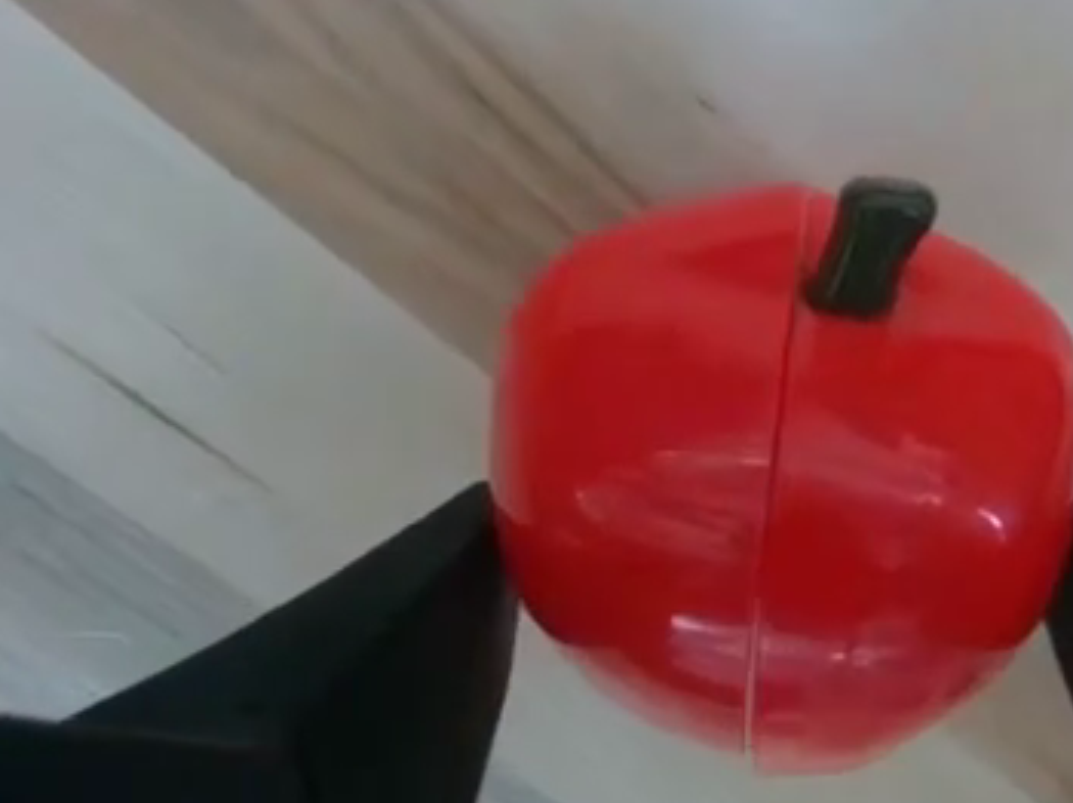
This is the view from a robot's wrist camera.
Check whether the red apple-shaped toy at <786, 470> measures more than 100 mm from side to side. No.
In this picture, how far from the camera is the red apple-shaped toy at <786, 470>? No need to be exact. The red apple-shaped toy at <786, 470> sits 8 cm from the camera.
